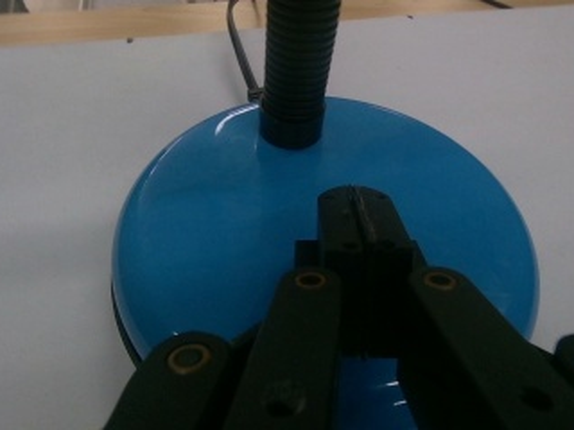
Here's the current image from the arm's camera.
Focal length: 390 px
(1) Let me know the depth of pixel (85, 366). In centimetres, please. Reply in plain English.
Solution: From the viewpoint of this photo, pixel (85, 366) is 11.5 centimetres away.
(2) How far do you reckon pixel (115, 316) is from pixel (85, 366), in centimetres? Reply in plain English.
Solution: As the crow flies, pixel (115, 316) to pixel (85, 366) is 1.6 centimetres.
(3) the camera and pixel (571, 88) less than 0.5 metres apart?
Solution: yes
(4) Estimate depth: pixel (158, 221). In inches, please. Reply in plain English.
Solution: Pixel (158, 221) lies at roughly 4.7 inches from the camera.
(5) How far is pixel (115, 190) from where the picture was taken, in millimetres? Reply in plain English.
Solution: Seen from the camera, pixel (115, 190) lies at a depth of 162 millimetres.
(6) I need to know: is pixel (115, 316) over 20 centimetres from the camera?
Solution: no
